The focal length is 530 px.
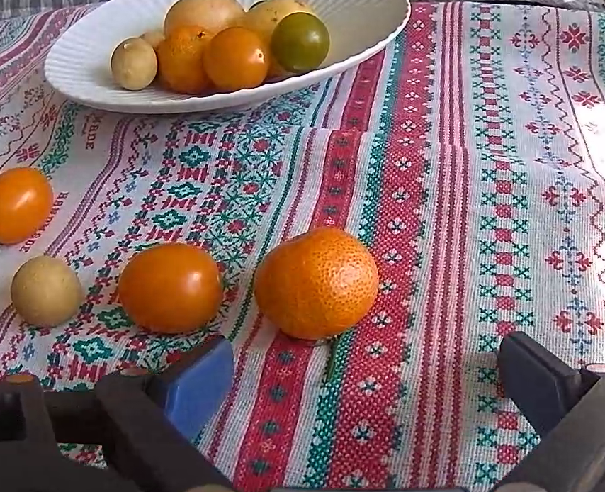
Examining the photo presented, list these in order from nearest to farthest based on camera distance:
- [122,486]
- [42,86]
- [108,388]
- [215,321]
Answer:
1. [122,486]
2. [108,388]
3. [215,321]
4. [42,86]

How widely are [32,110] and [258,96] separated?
18.5 centimetres

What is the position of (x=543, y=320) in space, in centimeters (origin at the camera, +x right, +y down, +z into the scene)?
(7.9, 2.5, 16.0)

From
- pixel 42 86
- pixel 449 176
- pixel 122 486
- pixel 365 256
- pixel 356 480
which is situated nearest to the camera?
pixel 122 486

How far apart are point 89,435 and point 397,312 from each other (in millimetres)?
111

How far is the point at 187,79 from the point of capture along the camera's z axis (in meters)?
0.26

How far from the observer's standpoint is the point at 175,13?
283mm

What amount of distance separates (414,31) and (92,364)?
0.26 metres

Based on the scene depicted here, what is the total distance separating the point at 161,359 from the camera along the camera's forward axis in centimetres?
16.9

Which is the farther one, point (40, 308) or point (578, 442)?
point (40, 308)

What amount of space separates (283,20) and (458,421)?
0.20 metres

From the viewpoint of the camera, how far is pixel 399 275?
0.18m

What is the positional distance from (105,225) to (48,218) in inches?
1.44

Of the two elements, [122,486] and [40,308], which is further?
[40,308]

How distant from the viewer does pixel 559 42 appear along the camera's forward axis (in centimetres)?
27.8

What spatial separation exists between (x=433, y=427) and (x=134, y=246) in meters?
0.14

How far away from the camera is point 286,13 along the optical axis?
10.04 inches

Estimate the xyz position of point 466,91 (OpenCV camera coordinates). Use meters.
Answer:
(0.086, -0.082, 0.262)

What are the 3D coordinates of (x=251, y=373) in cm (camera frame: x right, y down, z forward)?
(-1.6, 4.0, 16.2)

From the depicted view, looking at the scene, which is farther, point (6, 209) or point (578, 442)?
point (6, 209)

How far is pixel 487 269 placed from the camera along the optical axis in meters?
0.18

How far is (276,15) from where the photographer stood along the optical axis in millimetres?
255

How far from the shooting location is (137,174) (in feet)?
0.80
